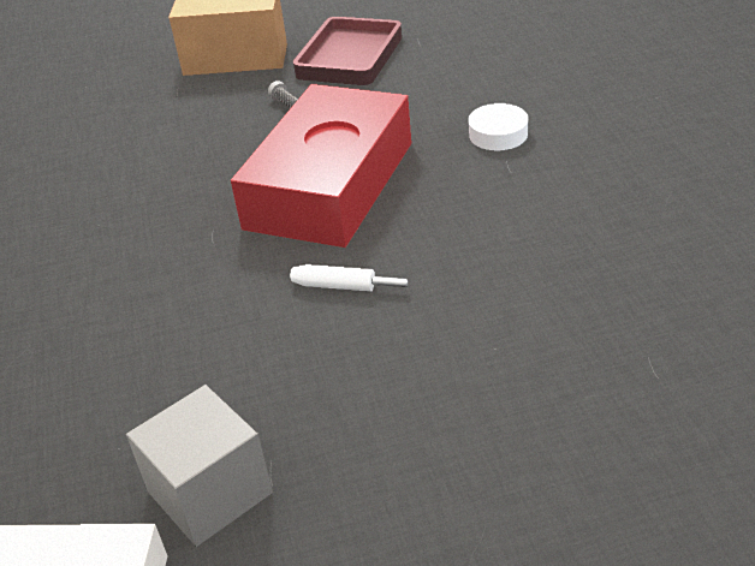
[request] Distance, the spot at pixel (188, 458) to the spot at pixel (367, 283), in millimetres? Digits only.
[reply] 146
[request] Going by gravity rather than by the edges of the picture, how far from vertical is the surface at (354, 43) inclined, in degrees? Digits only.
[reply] 90
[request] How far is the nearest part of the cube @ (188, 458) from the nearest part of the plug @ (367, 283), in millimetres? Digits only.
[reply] 102
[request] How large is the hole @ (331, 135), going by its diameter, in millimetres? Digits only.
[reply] 31
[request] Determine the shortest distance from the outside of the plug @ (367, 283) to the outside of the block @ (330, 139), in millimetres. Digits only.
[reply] 25
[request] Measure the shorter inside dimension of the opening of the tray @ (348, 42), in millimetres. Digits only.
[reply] 50
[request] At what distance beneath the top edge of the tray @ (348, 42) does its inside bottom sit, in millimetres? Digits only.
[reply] 8
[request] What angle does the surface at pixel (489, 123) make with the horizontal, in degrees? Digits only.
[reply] 0
